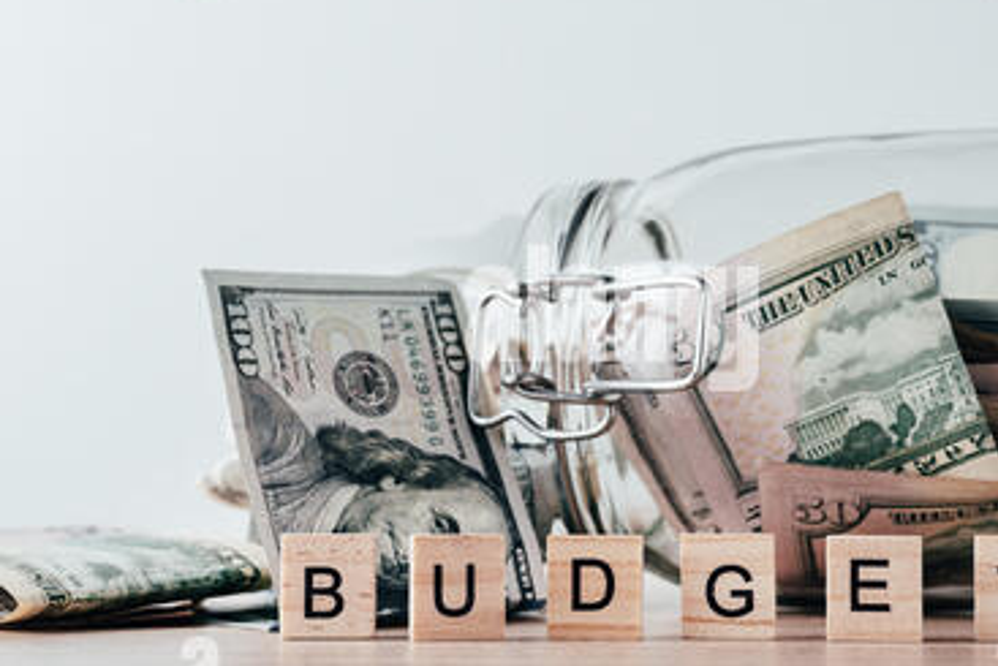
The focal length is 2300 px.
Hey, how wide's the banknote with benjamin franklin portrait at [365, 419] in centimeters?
6.6
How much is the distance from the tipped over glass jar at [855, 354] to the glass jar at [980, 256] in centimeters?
3.9
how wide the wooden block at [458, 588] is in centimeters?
2.0
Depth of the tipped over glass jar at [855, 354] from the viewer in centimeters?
52.2
